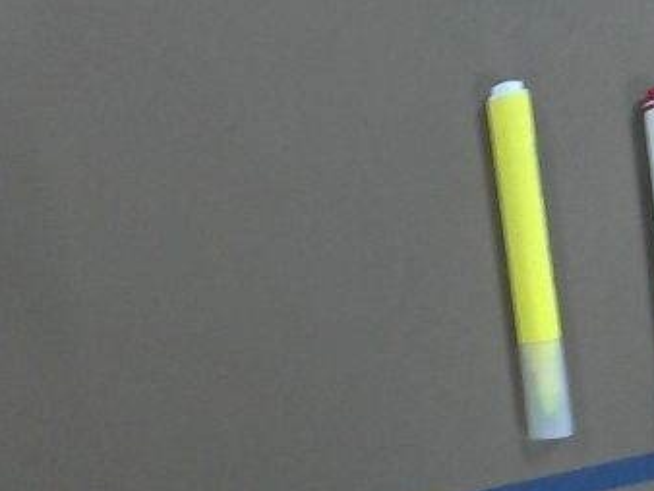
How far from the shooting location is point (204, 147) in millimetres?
306

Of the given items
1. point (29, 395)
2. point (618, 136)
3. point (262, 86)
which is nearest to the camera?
point (29, 395)

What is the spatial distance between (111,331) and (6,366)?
0.03m

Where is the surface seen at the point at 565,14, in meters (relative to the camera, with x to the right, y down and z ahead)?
(0.091, -0.088, 0.338)

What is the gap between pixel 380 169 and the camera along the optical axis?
317 mm

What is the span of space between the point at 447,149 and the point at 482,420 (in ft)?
0.32

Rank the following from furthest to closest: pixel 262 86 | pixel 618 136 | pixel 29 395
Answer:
pixel 618 136
pixel 262 86
pixel 29 395

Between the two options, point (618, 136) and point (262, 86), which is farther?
point (618, 136)

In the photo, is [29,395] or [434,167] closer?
[29,395]

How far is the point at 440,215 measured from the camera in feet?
1.05

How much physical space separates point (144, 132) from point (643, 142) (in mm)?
186

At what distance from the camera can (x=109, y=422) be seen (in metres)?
0.29

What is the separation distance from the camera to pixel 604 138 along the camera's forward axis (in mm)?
336

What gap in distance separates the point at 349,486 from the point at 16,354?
0.12 meters

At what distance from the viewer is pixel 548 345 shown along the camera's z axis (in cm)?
32.0

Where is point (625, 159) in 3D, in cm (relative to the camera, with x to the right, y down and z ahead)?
(11.4, -3.3, 33.7)

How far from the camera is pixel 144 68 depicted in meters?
0.30

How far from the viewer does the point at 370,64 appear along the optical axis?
0.32 metres

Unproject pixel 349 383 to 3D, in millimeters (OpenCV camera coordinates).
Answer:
(8, 47, 307)

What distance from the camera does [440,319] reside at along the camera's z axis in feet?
1.04

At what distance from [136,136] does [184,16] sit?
4.5cm

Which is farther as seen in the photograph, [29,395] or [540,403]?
[540,403]

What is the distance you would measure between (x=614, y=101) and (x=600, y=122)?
10mm
